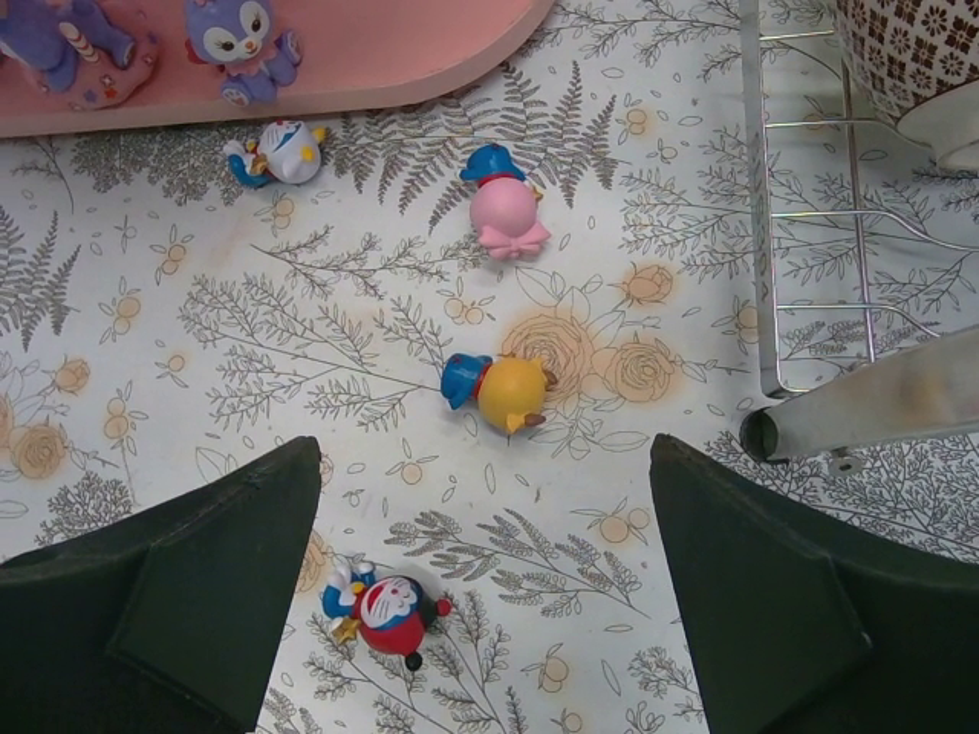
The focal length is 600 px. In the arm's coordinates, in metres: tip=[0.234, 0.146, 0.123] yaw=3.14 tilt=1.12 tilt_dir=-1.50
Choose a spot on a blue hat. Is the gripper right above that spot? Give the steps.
Blue hat: pixel (491, 159)
Where the gripper would land: (529, 479)
Offset right in the image ≈ -0.012 m
Offset up in the image ≈ 0.138 m
Image right, in the arm's axes = (cos(yaw), sin(yaw)) = (cos(3.14), sin(3.14)) = (-1.000, 0.002)
Image up, in the arm's axes = (-sin(yaw), cos(yaw)) = (-0.002, -1.000)
Move = offset right × image right + offset up × image up = -0.012 × (-1.000, 0.002) + 0.138 × (-0.002, -1.000) = (0.012, -0.138) m
New position = tip + move = (0.234, 0.146) + (0.012, -0.138) = (0.246, 0.008) m
Length of the move = √(0.012² + (-0.138)²) = 0.139 m
Lined up (within 0.02 m)? 0.139 ≥ 0.02, so no
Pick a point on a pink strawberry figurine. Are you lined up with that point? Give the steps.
Pink strawberry figurine: pixel (505, 202)
Where the gripper would land: (529, 479)
Offset right in the image ≈ -0.006 m
Offset up in the image ≈ 0.115 m
Image right, in the arm's axes = (cos(yaw), sin(yaw)) = (cos(3.14), sin(3.14)) = (-1.000, 0.002)
Image up, in the arm's axes = (-sin(yaw), cos(yaw)) = (-0.002, -1.000)
Move = offset right × image right + offset up × image up = -0.006 × (-1.000, 0.002) + 0.115 × (-0.002, -1.000) = (0.006, -0.115) m
New position = tip + move = (0.234, 0.146) + (0.006, -0.115) = (0.240, 0.031) m
Length of the move = √(0.006² + (-0.115)²) = 0.115 m
Lined up (within 0.02 m)? 0.115 ≥ 0.02, so no
